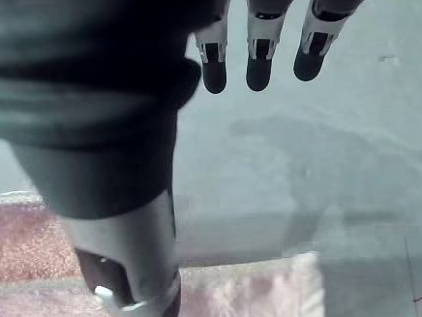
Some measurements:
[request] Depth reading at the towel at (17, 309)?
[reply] 164 mm
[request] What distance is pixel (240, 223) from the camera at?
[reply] 227 mm
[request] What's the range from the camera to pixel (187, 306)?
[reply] 200 mm
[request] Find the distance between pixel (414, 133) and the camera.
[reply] 329 mm
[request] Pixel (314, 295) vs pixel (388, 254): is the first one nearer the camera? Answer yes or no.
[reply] yes
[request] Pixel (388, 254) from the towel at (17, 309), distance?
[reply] 305 mm
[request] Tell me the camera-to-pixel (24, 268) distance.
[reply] 169 mm
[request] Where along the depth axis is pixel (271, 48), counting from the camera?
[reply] 166 mm
